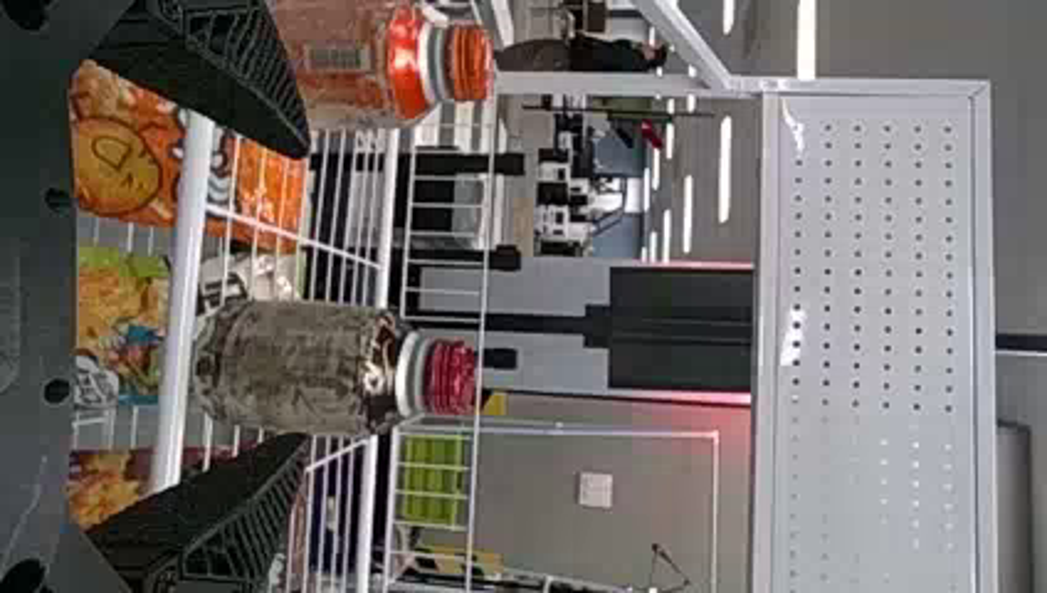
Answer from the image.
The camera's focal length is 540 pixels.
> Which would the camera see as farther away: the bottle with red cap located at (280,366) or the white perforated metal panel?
the white perforated metal panel
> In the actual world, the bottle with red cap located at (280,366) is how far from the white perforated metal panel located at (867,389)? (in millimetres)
454 millimetres
